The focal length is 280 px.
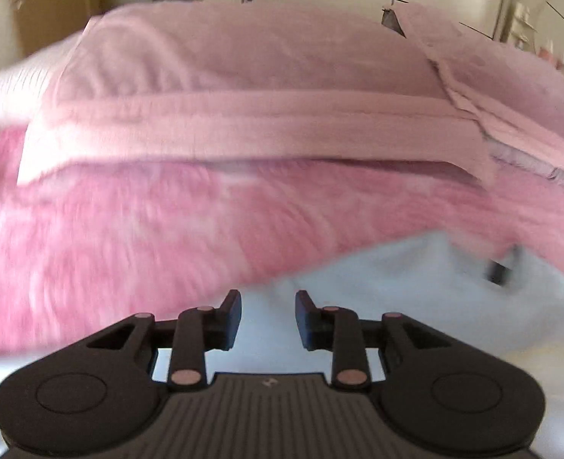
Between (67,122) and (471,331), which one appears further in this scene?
(67,122)

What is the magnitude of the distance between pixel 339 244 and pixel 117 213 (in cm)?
23.2

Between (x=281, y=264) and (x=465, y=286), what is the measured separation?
0.197m

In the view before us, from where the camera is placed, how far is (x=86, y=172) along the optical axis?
1.013ft

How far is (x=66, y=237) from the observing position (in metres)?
0.243

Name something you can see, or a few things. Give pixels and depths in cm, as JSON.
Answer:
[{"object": "dark neck label", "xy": [497, 272], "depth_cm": 26.3}]

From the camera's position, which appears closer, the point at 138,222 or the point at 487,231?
the point at 138,222

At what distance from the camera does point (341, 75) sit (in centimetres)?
28.7

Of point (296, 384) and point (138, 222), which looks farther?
point (138, 222)

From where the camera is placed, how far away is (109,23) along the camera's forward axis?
0.285 meters

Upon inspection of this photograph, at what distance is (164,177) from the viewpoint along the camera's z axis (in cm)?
31.3

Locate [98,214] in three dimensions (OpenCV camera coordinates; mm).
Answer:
(-198, -17, 268)

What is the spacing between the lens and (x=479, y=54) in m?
0.322

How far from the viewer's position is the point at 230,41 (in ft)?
0.927

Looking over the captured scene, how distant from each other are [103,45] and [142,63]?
86 millimetres

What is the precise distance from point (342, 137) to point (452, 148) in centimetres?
15.8

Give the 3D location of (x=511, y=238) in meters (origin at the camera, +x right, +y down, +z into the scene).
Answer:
(0.323, 0.010, 0.310)

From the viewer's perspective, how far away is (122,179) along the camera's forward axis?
0.306m
